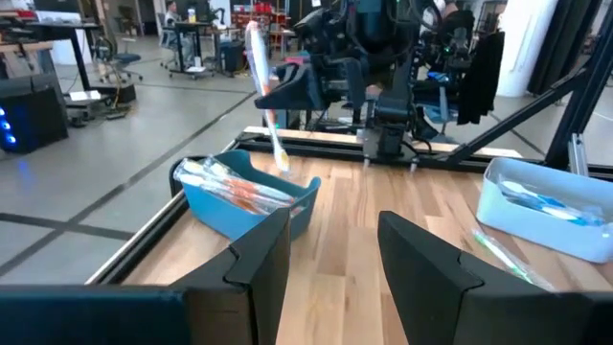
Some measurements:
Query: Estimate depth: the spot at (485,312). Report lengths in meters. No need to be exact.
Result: Close to 0.05 meters.
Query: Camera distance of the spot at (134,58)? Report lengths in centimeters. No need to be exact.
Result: The spot at (134,58) sits about 520 centimeters away.
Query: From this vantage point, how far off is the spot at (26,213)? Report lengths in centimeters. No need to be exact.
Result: Maybe 193 centimeters.
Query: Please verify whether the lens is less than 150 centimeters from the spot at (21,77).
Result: No.
